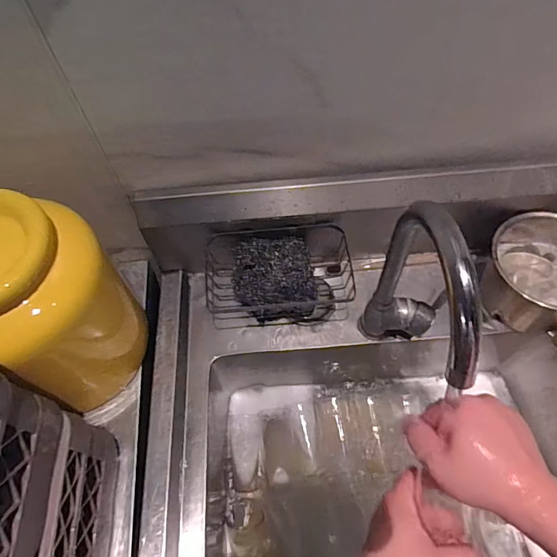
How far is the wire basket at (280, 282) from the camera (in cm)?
62.5
